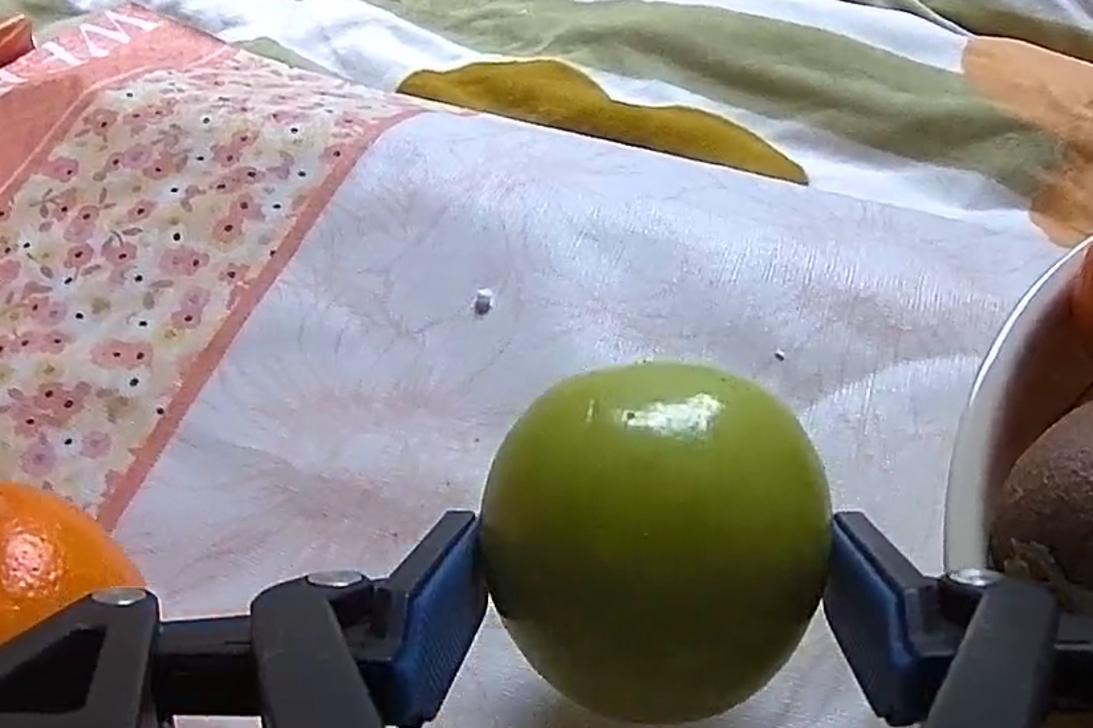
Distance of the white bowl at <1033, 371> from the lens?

Around 18.4 centimeters.

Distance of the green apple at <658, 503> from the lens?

Around 12.4 centimeters.

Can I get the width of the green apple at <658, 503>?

About 4.8 centimeters.

